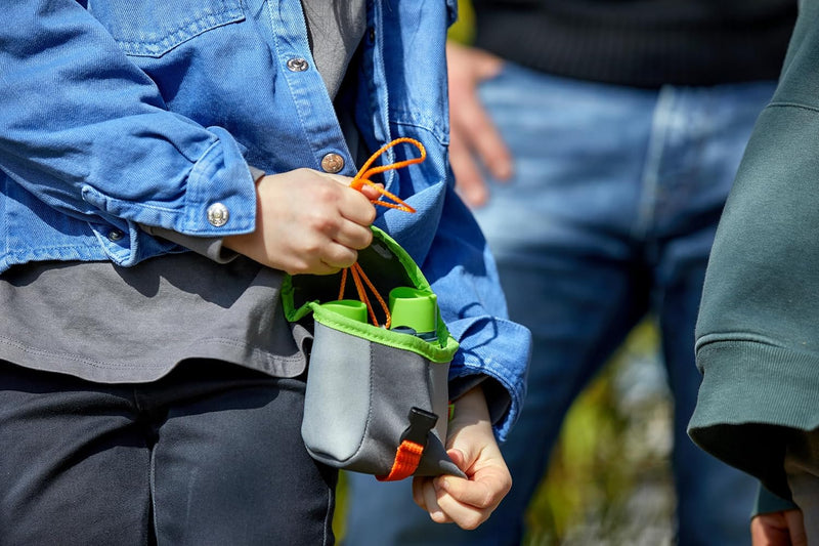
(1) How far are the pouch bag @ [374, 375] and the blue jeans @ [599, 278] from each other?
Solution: It comes to 1.8 feet.
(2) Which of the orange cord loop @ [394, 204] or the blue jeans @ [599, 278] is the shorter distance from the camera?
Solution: The orange cord loop, by the look of it.
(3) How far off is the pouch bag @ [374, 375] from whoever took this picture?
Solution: Its depth is about 4.1 feet.
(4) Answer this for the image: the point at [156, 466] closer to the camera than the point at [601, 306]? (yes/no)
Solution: Yes
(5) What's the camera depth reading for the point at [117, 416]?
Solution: 4.2 feet.
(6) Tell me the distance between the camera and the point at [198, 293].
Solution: Looks like 4.2 feet.
